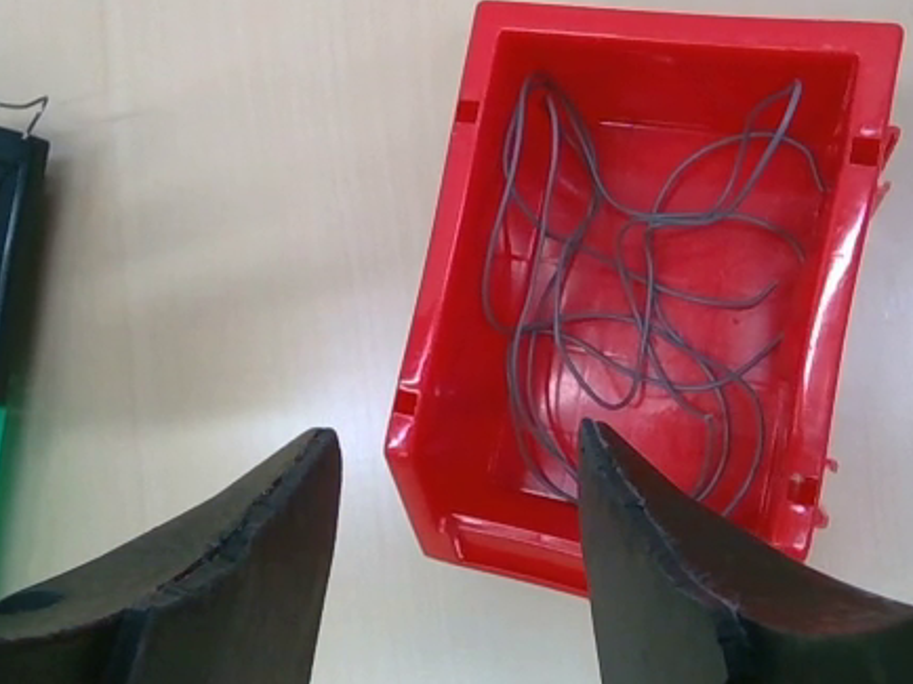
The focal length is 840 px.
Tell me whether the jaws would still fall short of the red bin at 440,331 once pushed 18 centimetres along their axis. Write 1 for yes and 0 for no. 0
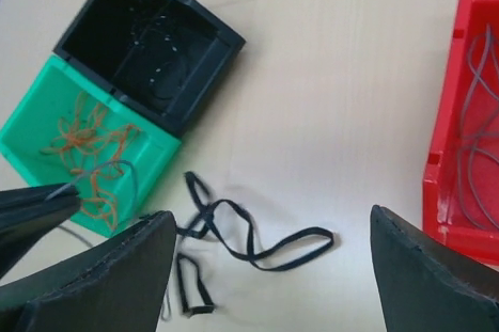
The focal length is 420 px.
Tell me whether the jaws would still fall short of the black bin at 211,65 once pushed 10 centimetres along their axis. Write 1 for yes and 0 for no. 1
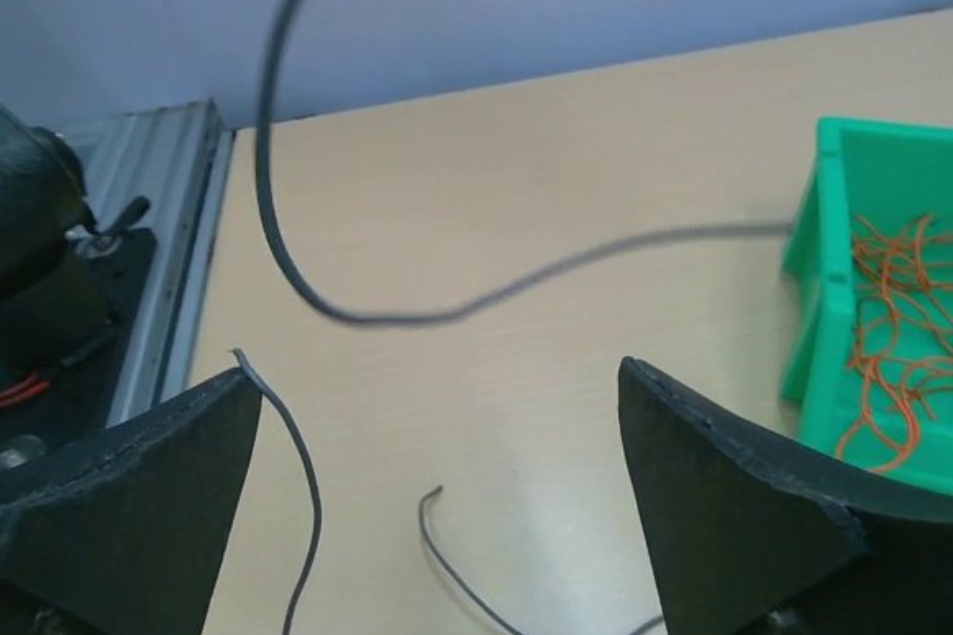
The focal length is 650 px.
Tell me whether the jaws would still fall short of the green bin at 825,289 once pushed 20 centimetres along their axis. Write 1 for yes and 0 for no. 0
